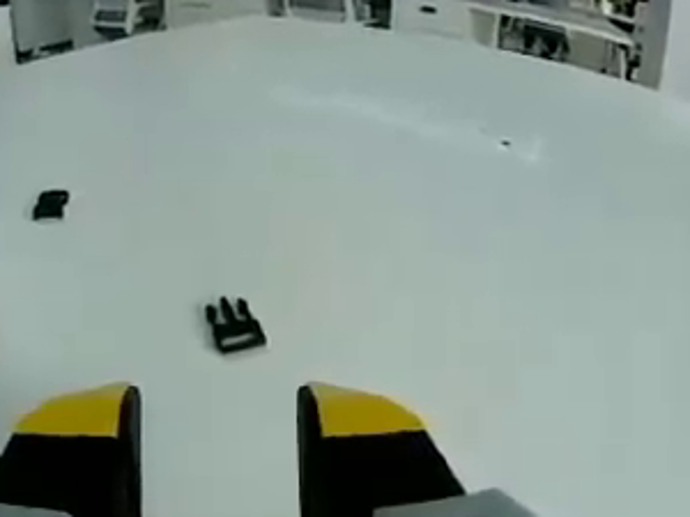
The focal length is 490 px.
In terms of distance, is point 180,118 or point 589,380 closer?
point 589,380

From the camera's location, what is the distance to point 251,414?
0.169m

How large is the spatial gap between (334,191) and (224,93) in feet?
0.803

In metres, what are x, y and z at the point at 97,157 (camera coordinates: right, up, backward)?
(-0.187, 0.075, -0.327)

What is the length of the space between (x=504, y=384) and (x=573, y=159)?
290 millimetres

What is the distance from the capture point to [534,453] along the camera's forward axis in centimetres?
16.4

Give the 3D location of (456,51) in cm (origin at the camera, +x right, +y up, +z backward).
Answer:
(21.1, 34.9, -78.1)

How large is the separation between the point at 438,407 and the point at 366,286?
0.078 meters

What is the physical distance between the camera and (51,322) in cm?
18.6

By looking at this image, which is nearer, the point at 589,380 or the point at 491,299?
the point at 589,380

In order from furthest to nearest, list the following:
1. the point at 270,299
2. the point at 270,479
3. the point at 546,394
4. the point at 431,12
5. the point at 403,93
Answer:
the point at 431,12
the point at 403,93
the point at 270,299
the point at 546,394
the point at 270,479

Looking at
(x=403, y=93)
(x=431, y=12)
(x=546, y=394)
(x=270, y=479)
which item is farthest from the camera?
(x=431, y=12)

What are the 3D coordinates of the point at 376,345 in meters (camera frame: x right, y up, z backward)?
(0.014, -0.037, -0.205)

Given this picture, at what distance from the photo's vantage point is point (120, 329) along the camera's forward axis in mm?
192

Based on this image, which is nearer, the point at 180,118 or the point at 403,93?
the point at 180,118

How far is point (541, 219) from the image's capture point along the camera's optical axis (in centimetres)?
30.9

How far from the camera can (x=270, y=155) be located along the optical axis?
354 mm

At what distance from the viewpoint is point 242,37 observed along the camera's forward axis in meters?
0.758

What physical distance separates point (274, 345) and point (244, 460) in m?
0.057

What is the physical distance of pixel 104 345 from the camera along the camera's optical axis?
7.20 inches

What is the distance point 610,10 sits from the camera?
400.5 cm

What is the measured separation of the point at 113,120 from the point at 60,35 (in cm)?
459.8

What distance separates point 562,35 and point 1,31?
4.169 m
